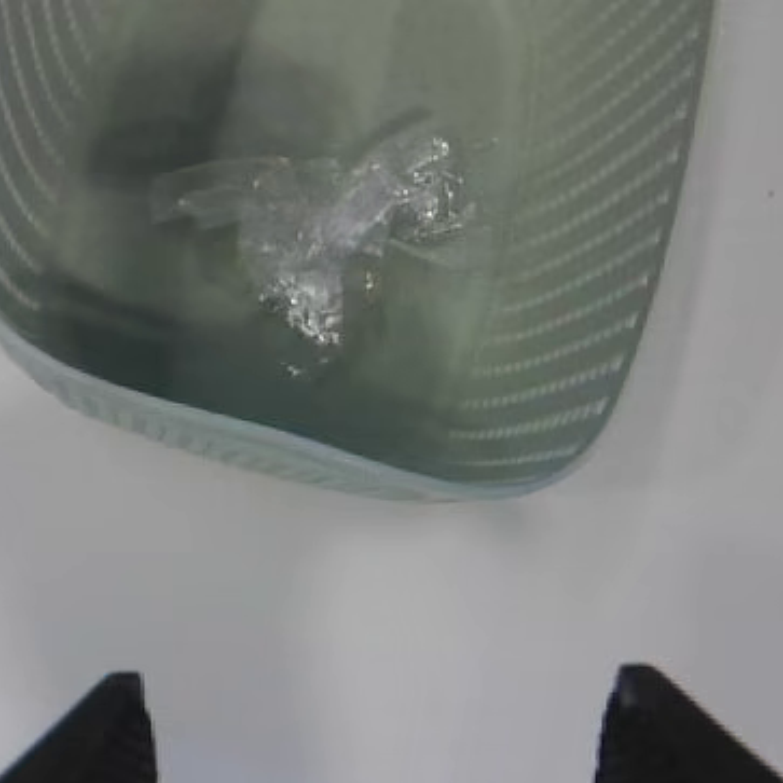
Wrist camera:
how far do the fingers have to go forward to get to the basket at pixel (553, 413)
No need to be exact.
About 0.15 m.
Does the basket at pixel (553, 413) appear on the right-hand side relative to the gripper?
yes
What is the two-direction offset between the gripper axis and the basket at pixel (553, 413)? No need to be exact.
Right: 0.05 m / down: 0.02 m.
